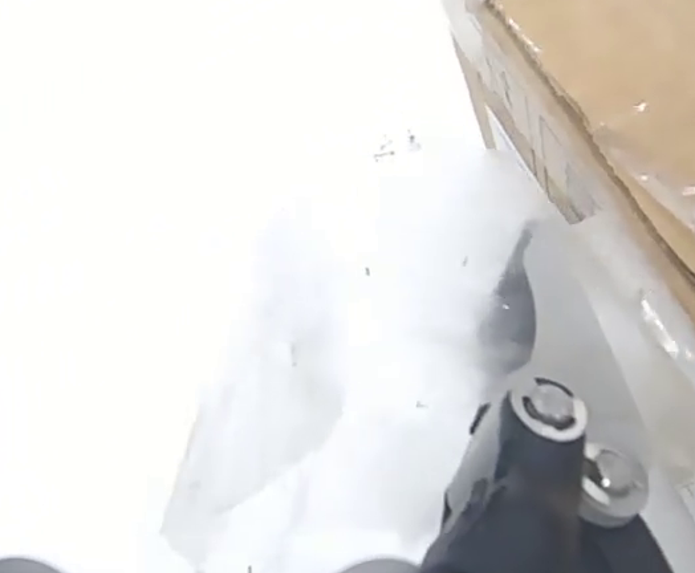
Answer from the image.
Depth-wise, of the point at (292, 183) and the point at (137, 73), the nearer is the point at (292, 183).
Depth-wise, of the point at (528, 85) and the point at (208, 33), the nearer is the point at (528, 85).
Depth-wise, of the point at (509, 112) and the point at (227, 443), the nearer is the point at (509, 112).
